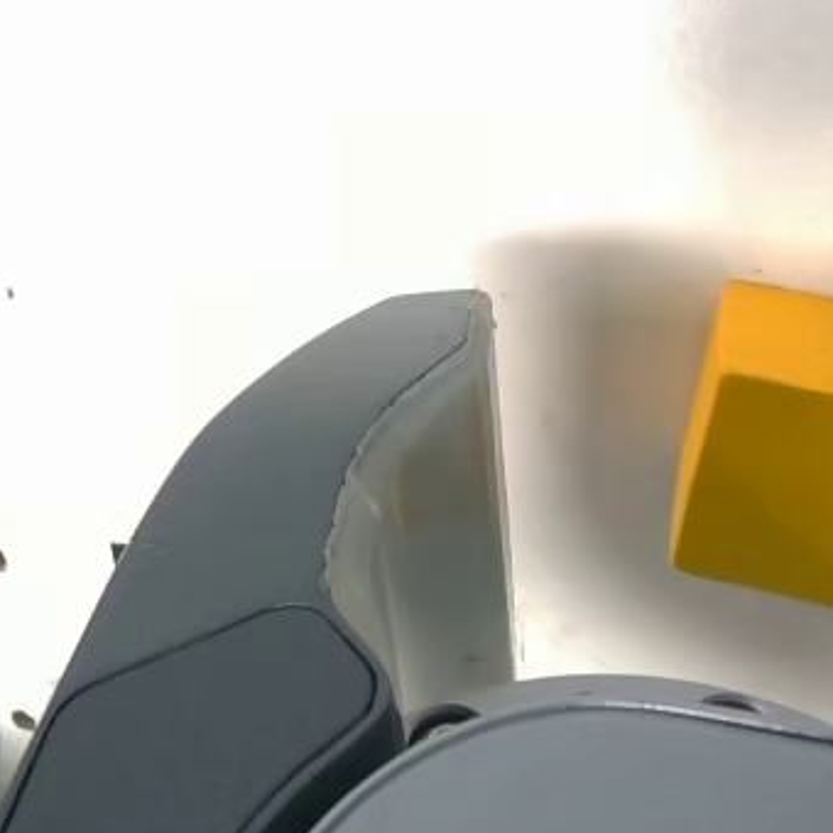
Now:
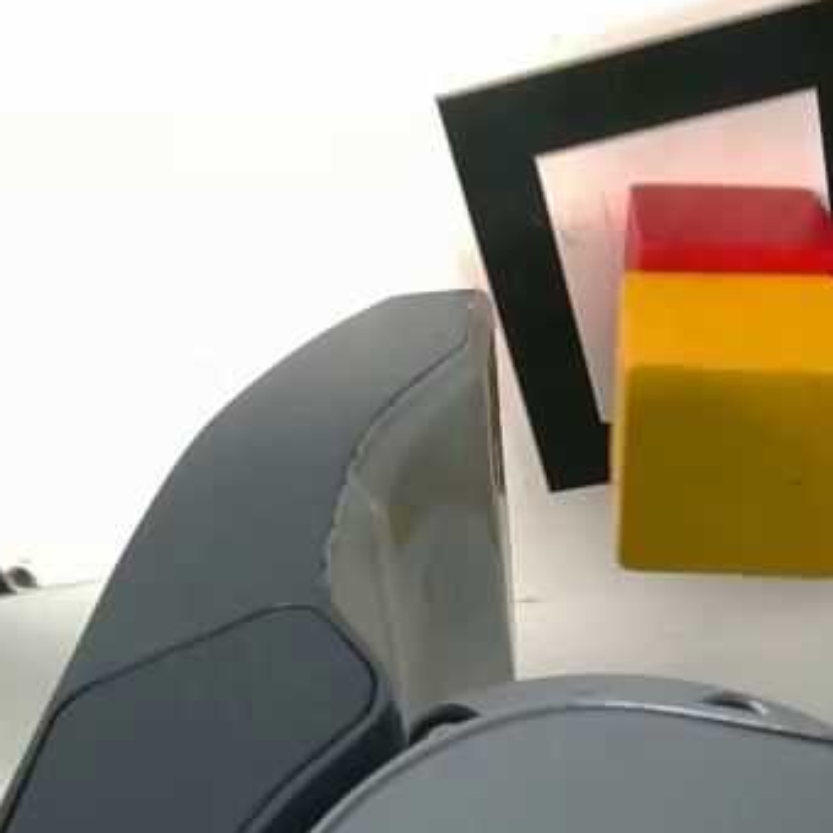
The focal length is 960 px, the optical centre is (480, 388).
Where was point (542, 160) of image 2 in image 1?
out of view
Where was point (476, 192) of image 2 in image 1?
out of view
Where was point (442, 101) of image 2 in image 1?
out of view
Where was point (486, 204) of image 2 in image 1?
out of view
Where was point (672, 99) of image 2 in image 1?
out of view
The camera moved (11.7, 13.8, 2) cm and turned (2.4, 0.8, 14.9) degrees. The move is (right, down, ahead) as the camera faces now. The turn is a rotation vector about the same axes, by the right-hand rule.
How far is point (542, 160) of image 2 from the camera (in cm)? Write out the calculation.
In image 1: out of view, so can't triangulate
Depth by eye: about 21.4 cm
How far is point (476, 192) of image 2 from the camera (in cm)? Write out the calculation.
In image 1: out of view, so can't triangulate
Depth by eye: about 21.9 cm
